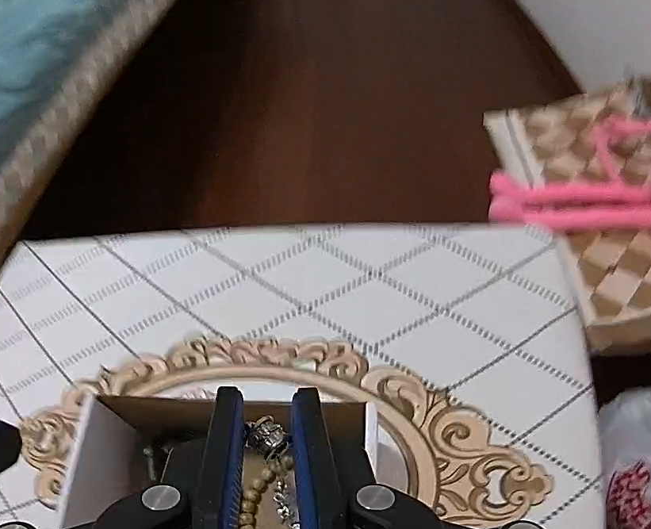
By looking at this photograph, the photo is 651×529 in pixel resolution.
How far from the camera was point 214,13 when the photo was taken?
6.392 ft

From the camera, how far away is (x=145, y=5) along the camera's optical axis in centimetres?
102.9

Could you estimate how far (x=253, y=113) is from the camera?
138.4 cm

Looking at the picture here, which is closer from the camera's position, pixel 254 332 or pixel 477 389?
pixel 477 389

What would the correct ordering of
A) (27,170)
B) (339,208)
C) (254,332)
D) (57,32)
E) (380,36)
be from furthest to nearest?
1. (380,36)
2. (339,208)
3. (57,32)
4. (27,170)
5. (254,332)

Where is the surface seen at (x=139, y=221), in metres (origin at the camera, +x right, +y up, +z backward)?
(-0.463, 0.109, -1.158)

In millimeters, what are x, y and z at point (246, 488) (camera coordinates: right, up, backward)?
(-50, -148, -298)

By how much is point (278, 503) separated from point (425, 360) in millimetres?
144

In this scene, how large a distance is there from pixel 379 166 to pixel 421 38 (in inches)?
27.40

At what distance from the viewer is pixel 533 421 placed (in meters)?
0.306

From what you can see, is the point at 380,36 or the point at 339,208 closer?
the point at 339,208

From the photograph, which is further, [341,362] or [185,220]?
[185,220]

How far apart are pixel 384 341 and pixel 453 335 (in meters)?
0.053

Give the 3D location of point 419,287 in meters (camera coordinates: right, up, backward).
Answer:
(0.076, -0.018, -0.387)

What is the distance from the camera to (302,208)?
1.113 metres

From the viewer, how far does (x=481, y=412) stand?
1.037ft

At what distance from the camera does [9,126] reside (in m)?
0.608

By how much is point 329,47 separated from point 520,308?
4.770 ft

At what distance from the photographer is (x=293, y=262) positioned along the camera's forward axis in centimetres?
41.9

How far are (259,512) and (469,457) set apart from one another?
143mm

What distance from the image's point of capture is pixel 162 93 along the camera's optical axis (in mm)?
1547

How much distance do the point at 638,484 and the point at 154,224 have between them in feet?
3.684

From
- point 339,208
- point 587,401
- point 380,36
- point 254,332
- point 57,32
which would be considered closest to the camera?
point 587,401
